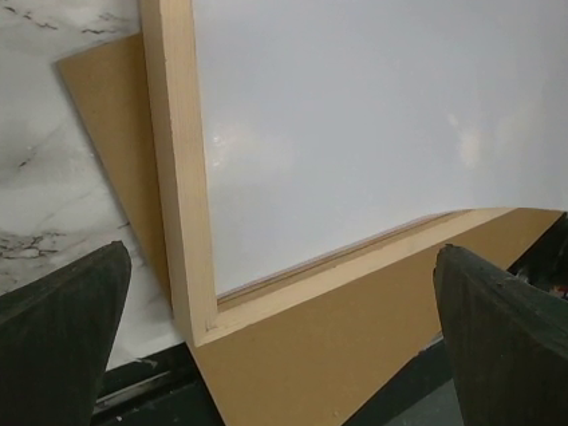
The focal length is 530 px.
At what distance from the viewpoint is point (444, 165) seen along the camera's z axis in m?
0.353

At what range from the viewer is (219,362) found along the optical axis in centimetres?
30.5

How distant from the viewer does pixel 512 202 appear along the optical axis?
0.401 meters

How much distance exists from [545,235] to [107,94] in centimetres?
45.6

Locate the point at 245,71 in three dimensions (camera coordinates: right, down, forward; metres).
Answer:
(-0.018, -0.069, 0.254)

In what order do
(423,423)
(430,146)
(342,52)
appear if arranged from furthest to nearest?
(423,423) → (430,146) → (342,52)

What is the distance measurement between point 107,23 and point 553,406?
0.213 metres

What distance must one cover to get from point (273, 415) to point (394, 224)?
14.7cm

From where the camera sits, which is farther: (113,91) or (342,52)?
(342,52)

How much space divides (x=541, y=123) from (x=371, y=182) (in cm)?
14.7

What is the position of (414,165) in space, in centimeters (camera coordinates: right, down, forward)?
(8.6, -3.1, 34.0)

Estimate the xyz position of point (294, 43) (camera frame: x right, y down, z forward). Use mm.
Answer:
(5, -86, 264)

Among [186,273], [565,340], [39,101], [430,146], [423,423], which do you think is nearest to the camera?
[565,340]

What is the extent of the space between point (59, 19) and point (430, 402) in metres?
0.432

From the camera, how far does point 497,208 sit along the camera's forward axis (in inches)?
15.76

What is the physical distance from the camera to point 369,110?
306mm

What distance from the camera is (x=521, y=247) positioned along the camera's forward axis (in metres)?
0.494

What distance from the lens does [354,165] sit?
31.2 centimetres

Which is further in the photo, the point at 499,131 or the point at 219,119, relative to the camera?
the point at 499,131

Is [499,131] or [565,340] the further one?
[499,131]

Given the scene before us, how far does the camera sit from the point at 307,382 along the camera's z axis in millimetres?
356

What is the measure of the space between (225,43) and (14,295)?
169 mm

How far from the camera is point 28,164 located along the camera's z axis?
0.716ft
